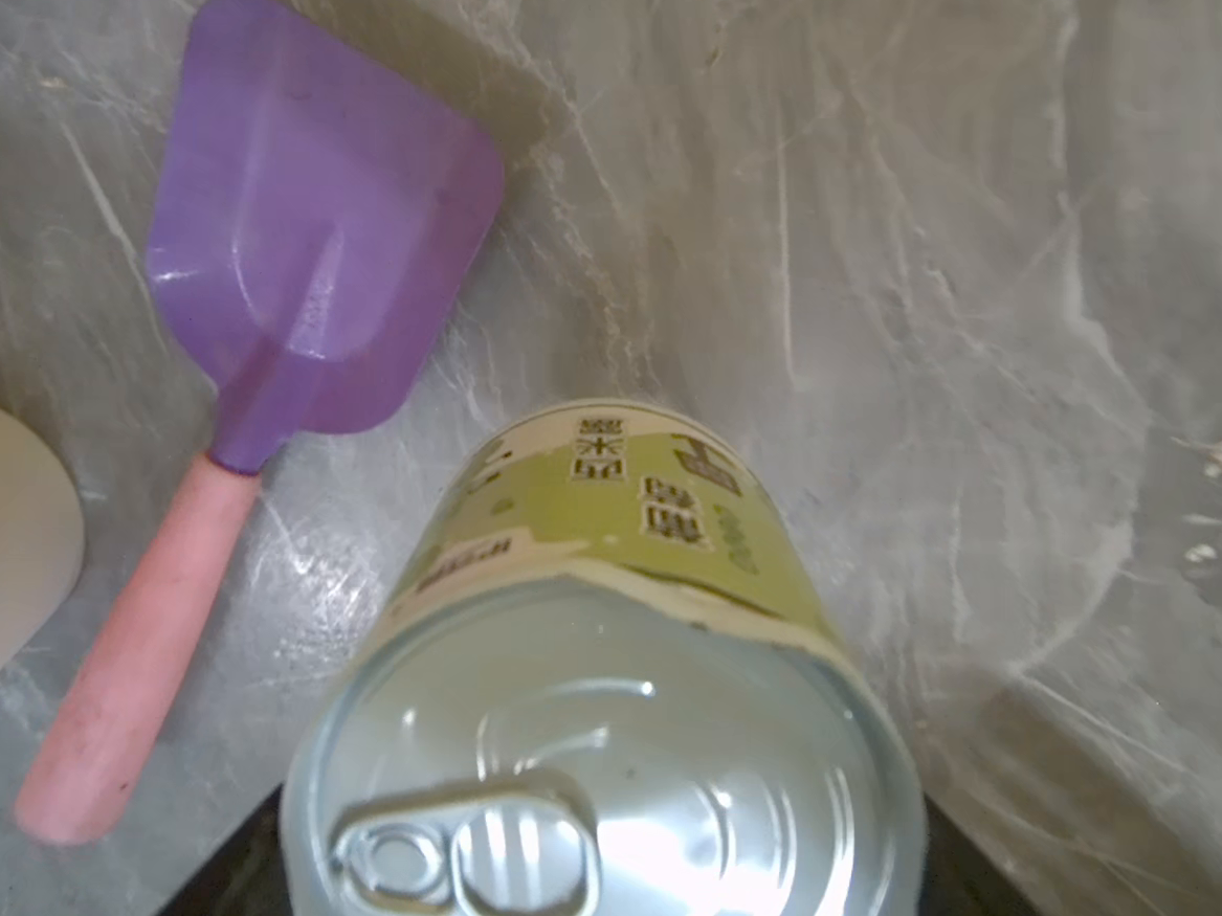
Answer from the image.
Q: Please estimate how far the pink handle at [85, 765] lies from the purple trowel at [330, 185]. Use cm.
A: About 15 cm, straight-line.
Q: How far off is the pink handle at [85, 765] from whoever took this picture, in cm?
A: The pink handle at [85, 765] sits about 18 cm away.
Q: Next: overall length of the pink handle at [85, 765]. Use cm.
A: I make the pink handle at [85, 765] about 10 cm.
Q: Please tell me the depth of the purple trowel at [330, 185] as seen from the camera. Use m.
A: That's 0.17 m.
